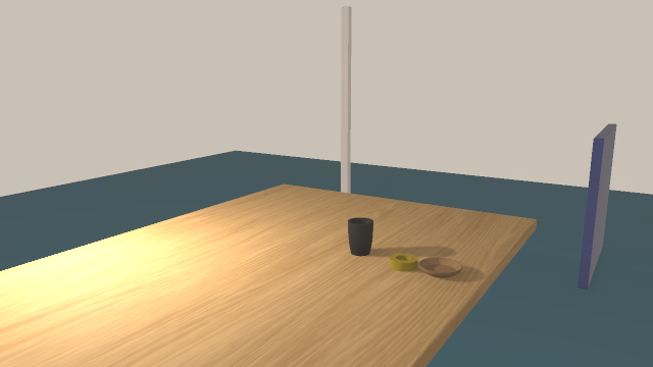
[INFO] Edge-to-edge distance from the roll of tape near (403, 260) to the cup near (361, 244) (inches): 2.5 inches
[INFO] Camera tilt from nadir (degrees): 78 degrees
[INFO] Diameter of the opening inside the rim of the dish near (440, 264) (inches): 3.3 inches
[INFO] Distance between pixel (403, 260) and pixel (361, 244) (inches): 3.9 inches
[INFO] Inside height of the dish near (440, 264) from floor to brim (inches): 0.5 inches
